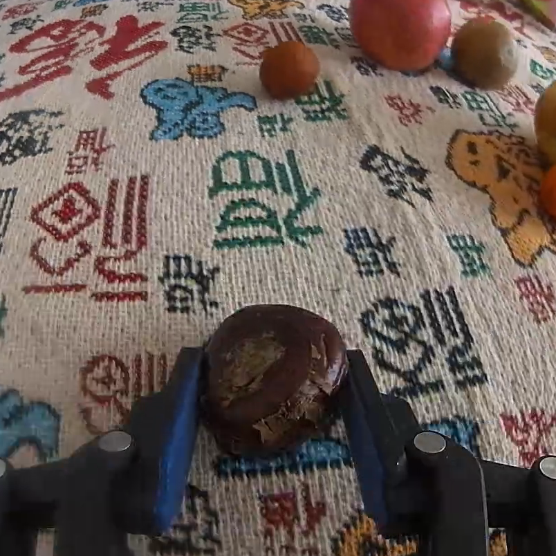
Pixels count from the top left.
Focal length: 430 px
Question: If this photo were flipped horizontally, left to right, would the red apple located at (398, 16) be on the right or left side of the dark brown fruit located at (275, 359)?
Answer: Left.

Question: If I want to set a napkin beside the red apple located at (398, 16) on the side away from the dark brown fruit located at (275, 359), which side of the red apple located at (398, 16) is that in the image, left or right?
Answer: Right.

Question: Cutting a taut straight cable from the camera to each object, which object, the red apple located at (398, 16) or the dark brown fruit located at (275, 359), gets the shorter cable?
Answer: The dark brown fruit.

